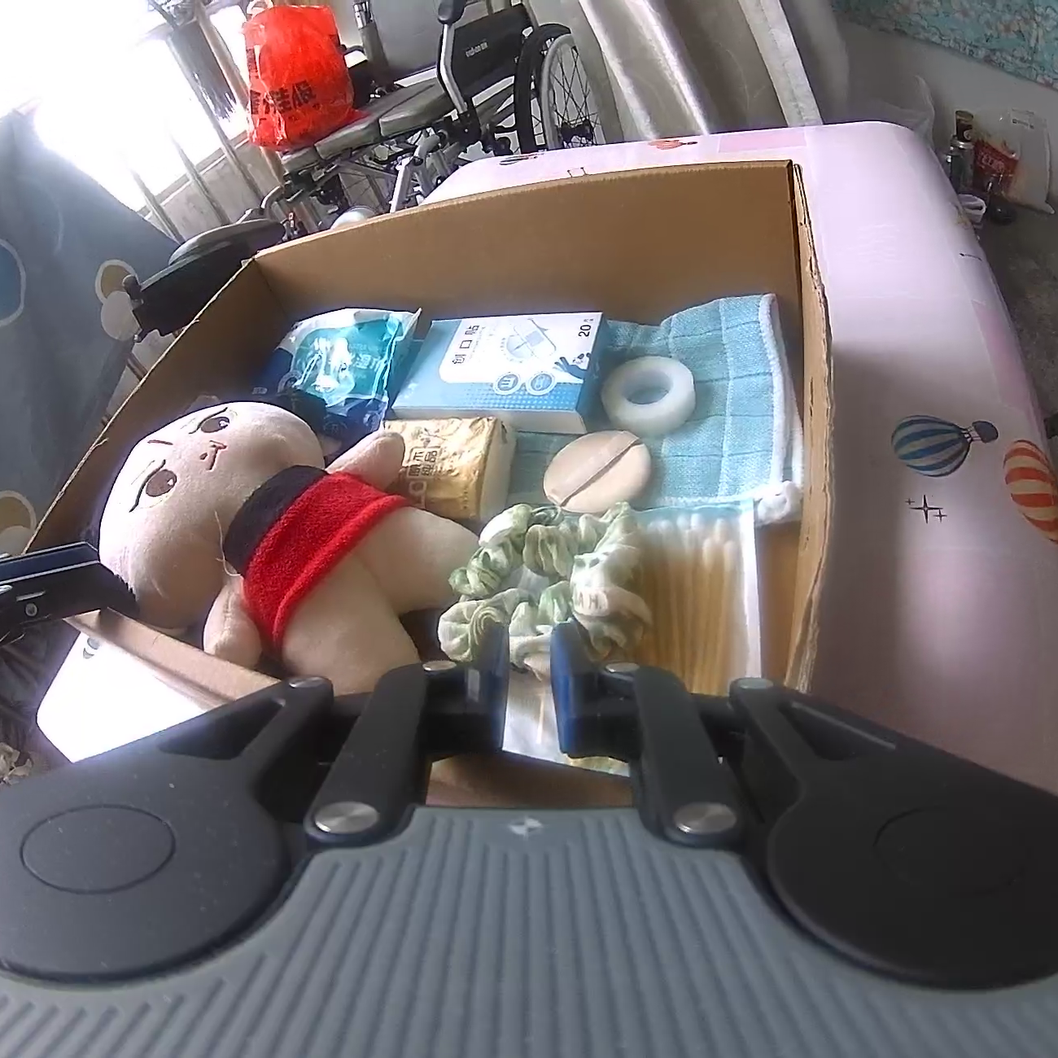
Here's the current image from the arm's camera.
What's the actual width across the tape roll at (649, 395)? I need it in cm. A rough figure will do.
5 cm
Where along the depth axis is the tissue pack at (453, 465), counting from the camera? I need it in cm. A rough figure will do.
32 cm
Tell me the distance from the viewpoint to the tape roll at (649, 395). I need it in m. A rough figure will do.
0.35 m
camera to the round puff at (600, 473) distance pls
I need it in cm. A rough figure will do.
32 cm
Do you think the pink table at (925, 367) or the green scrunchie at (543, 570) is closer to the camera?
the green scrunchie
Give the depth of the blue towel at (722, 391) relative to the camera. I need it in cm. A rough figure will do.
32 cm
